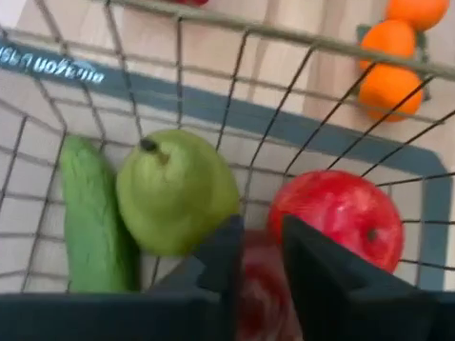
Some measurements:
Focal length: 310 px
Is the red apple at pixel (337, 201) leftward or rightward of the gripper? Right
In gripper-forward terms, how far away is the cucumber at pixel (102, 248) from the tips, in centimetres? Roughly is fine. 6 centimetres
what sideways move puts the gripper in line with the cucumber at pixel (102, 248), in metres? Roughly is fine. 0.09 metres left
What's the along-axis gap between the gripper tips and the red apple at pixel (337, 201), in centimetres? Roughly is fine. 6 centimetres
